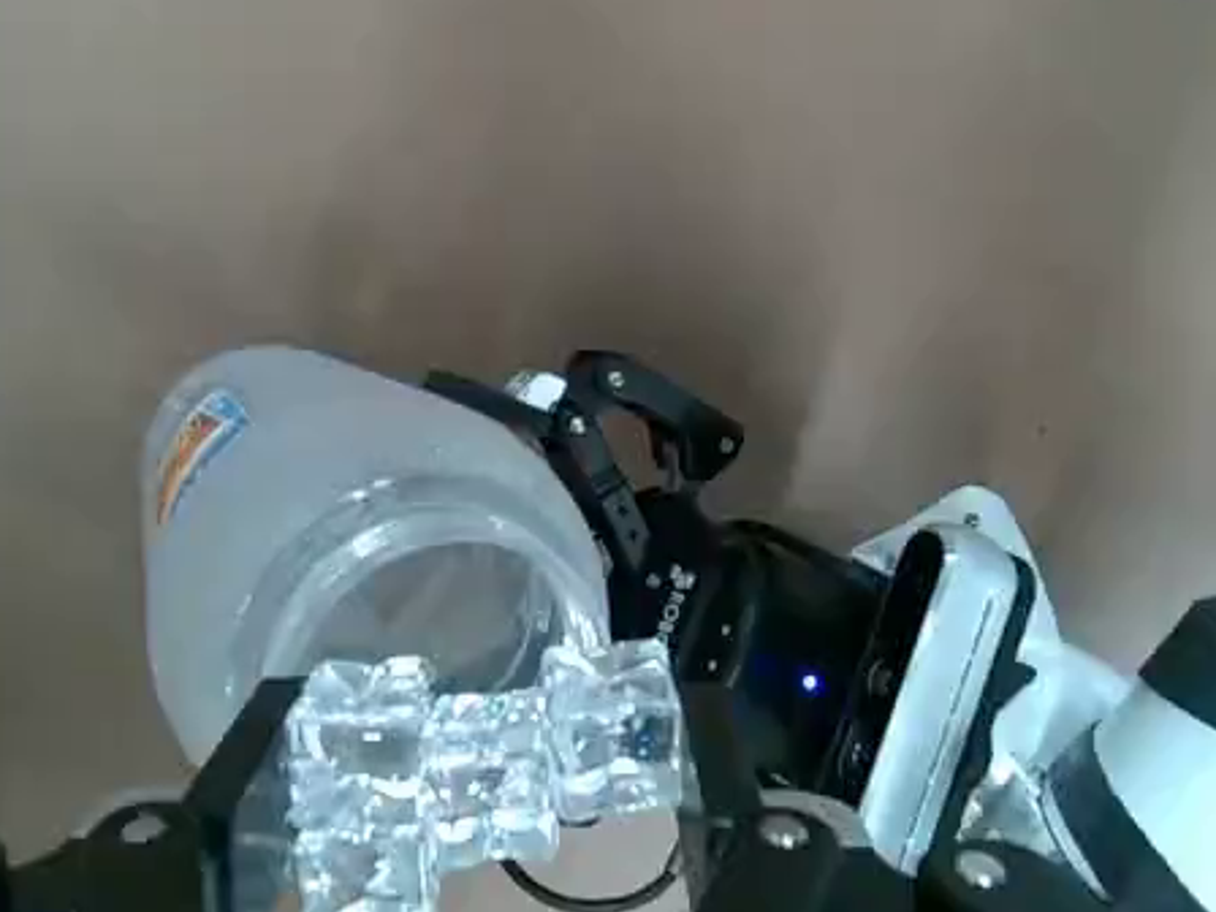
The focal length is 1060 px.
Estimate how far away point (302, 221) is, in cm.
39.0
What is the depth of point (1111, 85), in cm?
53.7
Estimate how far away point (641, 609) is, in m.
0.33
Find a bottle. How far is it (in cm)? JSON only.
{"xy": [340, 514], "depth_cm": 17.5}
